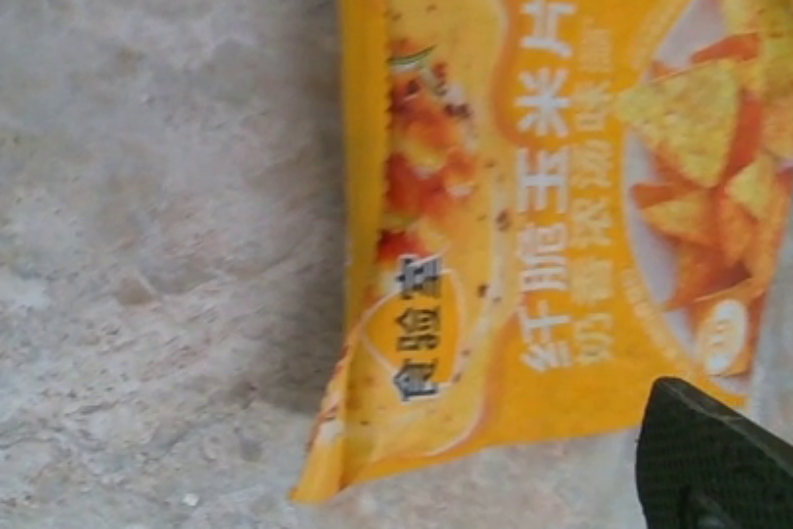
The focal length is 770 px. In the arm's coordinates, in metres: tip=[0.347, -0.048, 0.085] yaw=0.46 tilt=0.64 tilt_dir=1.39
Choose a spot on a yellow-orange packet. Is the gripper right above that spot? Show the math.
Yellow-orange packet: pixel (543, 271)
Going straight down, the gripper lands at: (165, 315)
Offset right in the image ≈ 0.085 m
Offset up in the image ≈ 0.008 m
Image right, in the arm's axes = (cos(yaw), sin(yaw)) = (cos(0.46), sin(0.46)) = (0.896, 0.444)
Image up, in the arm's axes = (-sin(yaw), cos(yaw)) = (-0.444, 0.896)
Move = offset right · image right + offset up · image up = 0.085 · (0.896, 0.444) + 0.008 · (-0.444, 0.896) = (0.073, 0.045) m
Goal = tip + move = (0.347, -0.048) + (0.073, 0.045) = (0.420, -0.003) m
Distance to move = √(0.073² + 0.045²) = 0.086 m
Lined up (within 0.02 m)? 0.086 ≥ 0.02, so no
